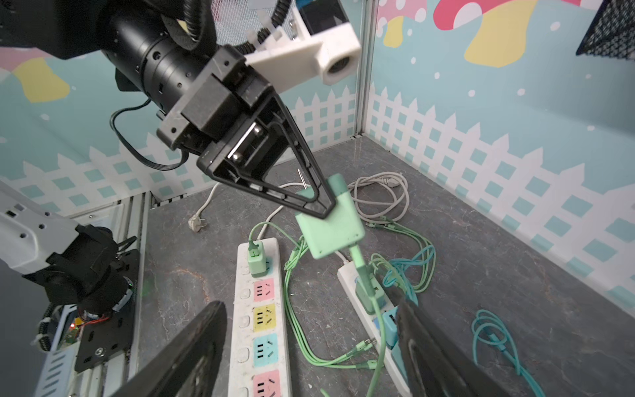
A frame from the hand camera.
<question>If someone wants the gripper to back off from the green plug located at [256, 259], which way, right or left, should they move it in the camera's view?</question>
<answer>Right</answer>
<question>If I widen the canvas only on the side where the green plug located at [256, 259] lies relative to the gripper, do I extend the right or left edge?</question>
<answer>Left</answer>
